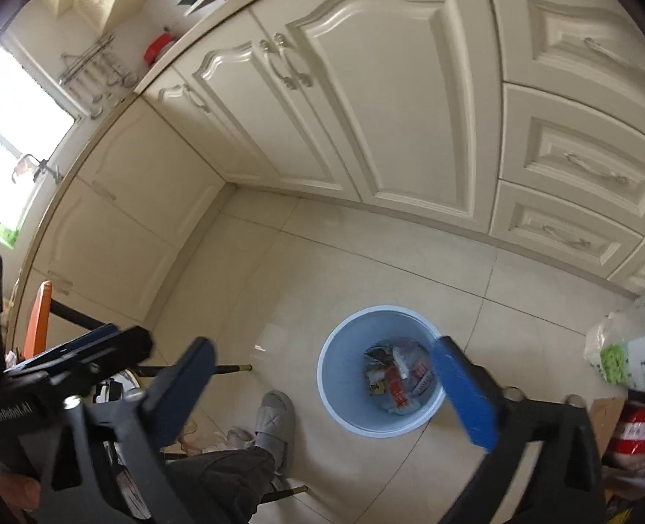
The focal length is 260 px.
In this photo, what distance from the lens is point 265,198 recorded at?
120.0 cm

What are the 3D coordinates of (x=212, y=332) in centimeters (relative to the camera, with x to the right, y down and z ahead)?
(-45.6, 29.0, 99.8)

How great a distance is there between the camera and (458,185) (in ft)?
1.81

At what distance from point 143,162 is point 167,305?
735 millimetres

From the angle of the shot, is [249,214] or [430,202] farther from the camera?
[249,214]

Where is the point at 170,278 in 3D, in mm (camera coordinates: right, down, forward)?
(-791, 84, 1204)

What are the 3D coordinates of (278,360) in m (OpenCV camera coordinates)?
(-0.146, 0.328, 0.830)

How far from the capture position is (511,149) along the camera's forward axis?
36.8 cm

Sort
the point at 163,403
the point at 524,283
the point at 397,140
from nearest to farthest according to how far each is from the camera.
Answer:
the point at 163,403, the point at 397,140, the point at 524,283

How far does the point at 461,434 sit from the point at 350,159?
0.81 m

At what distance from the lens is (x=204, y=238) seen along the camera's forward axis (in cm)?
127.9

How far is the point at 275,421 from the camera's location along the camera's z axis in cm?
67.0

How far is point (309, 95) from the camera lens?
0.52 metres

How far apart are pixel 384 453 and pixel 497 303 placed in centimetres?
53.5

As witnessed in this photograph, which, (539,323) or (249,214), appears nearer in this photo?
(539,323)

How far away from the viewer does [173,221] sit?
1136 millimetres

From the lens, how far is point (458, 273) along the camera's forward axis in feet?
2.36

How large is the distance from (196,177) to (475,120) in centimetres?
121.7

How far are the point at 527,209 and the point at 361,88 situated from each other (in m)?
0.46

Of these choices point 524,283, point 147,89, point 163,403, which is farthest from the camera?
point 147,89

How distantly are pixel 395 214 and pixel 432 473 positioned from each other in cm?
82.9

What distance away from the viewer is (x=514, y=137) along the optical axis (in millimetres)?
341
